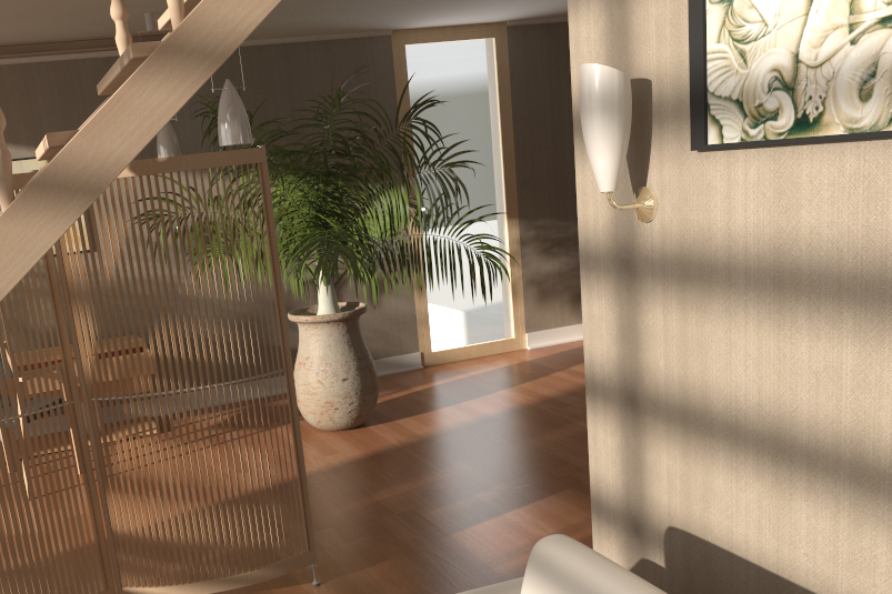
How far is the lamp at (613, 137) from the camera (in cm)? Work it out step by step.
Edge pixels: (602, 65), (639, 220)
Physical size: about 35.4 cm
Size in pixels = sqrt((639 - 602)^2 + (220 - 65)^2) = 159 px
Focal length: about 990 px
Distance = focal length * physical size / size in pixels = 990 * 35.4 / 159 = 220.4 cm
